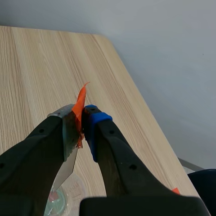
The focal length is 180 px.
- Which is closest to the camera between the surface at (84, 147) and the surface at (178, 41)?
- the surface at (84, 147)
- Which object, the surface at (182, 69) or the surface at (208, 154), has more distance to the camera?
- the surface at (208, 154)
- Compute the depth of the surface at (184, 139) in camera coordinates. [mm]
- 1257 mm
- From the camera's point of view, how much farther is the surface at (152, 91) than the surface at (84, 193) (mm)?
- 577 mm
